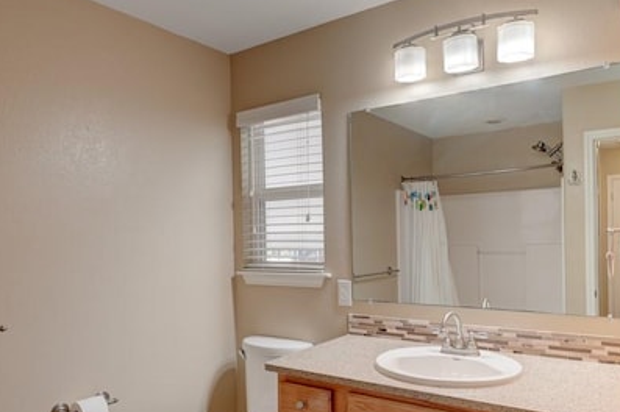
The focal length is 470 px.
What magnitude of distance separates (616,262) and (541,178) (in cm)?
40

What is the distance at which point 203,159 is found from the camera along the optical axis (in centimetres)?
262

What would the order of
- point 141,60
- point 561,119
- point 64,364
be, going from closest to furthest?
point 561,119, point 64,364, point 141,60

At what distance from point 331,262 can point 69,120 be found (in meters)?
1.28

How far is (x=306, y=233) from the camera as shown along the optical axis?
2422mm

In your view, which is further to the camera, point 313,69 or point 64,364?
point 313,69

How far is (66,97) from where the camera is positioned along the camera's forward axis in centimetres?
213

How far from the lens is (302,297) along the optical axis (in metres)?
2.39

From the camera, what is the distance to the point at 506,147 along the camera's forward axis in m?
1.79

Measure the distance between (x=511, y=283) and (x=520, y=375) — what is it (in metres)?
0.44

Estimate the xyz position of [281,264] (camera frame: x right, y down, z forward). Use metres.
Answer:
(-0.14, 0.32, 2.51)

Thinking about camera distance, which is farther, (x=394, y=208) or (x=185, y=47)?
(x=185, y=47)

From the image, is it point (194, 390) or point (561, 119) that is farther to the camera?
point (194, 390)

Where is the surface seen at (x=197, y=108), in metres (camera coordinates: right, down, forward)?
(-0.58, -0.50, 2.61)

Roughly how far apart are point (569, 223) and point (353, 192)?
96cm

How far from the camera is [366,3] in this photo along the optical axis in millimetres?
2172

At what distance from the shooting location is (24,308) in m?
1.94

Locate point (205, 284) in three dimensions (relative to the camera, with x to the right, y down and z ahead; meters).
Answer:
(-0.55, 0.43, 2.56)

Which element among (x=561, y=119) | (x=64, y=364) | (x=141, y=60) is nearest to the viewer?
(x=561, y=119)

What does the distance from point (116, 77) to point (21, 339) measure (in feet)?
3.88

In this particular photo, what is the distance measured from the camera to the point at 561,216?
166cm

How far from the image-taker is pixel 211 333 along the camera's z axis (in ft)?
8.40

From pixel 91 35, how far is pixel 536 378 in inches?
88.7
